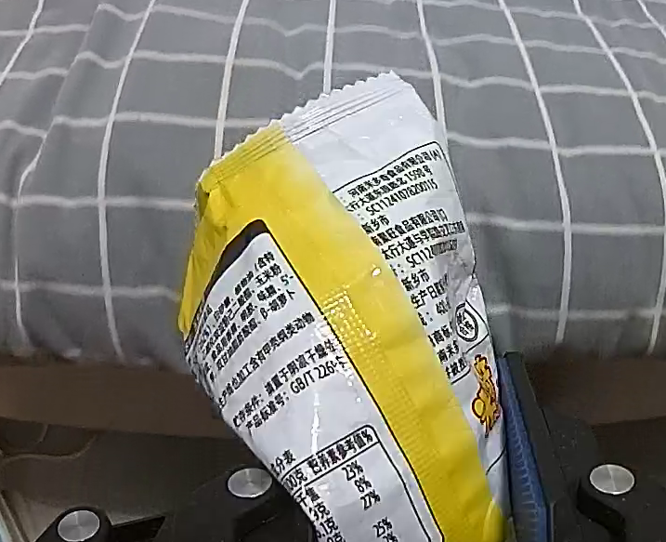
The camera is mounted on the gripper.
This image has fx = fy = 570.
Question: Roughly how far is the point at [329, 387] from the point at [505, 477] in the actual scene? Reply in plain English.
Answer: I'd say 0.035 metres.

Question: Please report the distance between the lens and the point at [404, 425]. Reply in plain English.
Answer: Around 0.083 metres.

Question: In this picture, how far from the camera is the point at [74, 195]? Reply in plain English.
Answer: Roughly 0.222 metres.

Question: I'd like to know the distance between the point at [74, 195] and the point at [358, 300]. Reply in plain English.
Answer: roughly 0.178 metres

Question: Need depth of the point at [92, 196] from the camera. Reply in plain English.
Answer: Close to 0.222 metres.

